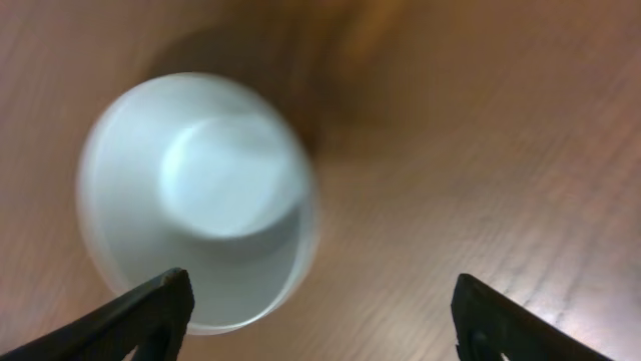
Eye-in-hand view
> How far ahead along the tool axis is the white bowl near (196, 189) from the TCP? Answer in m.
Close to 0.102 m.
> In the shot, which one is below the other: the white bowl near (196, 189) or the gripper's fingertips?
In the shot, the gripper's fingertips are below the white bowl near (196, 189).
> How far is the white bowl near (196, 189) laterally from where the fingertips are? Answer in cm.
7.3 cm left to line up with the white bowl near (196, 189).
